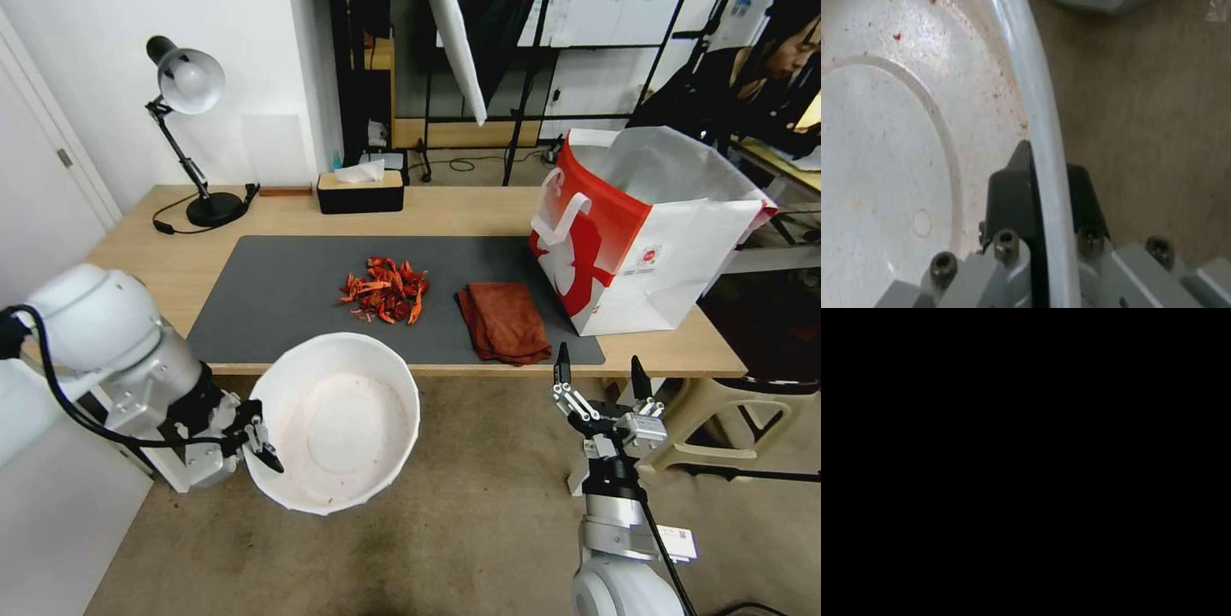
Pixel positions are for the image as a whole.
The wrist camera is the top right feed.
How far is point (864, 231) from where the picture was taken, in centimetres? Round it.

19

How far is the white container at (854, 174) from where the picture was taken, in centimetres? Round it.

19

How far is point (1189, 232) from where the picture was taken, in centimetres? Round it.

84

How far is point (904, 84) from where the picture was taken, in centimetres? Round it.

19

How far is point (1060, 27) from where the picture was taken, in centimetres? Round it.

88

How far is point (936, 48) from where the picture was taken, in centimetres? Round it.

18

